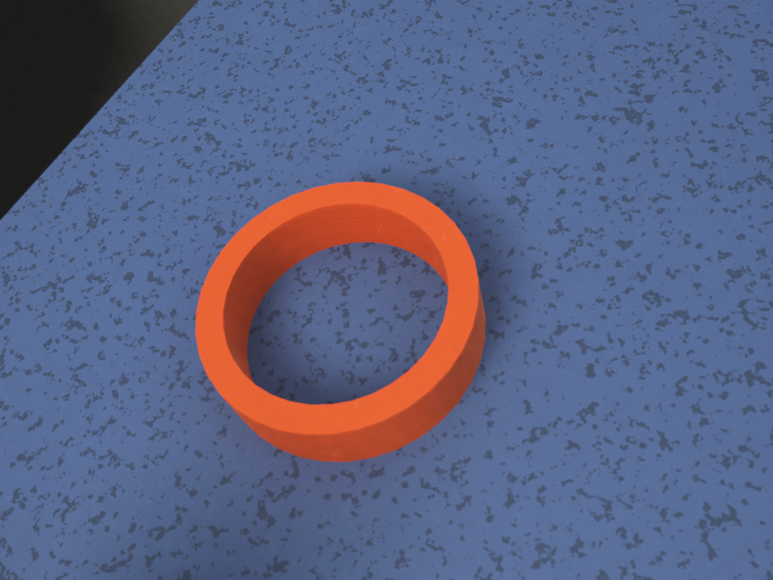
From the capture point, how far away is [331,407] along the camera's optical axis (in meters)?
0.256

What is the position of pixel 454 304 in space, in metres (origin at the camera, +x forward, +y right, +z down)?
(0.266, 0.022, 0.005)

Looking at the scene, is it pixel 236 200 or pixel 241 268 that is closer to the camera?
pixel 241 268

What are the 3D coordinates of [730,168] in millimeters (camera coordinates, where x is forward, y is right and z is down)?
(301, 123, -43)

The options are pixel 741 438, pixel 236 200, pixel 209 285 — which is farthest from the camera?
pixel 236 200

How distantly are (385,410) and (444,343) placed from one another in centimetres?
2.8

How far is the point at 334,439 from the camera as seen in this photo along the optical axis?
0.255 m

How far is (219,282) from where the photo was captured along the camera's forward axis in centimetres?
28.9

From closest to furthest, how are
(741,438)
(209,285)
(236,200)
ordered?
1. (741,438)
2. (209,285)
3. (236,200)

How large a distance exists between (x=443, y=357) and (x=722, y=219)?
0.113 meters

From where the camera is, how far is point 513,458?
0.262 m

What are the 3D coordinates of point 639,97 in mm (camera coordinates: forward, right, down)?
(325, 97, -74)

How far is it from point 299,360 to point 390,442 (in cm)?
4.9

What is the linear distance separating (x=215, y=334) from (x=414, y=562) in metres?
0.096

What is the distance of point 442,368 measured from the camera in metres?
0.255

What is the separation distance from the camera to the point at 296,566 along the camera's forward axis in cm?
25.8

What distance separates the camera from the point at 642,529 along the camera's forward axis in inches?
9.59

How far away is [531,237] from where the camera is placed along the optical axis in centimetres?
30.2

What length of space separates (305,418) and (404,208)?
0.266 feet

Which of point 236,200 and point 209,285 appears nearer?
point 209,285

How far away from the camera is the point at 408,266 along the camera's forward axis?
30.6 centimetres

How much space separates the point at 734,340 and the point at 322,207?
0.143 m
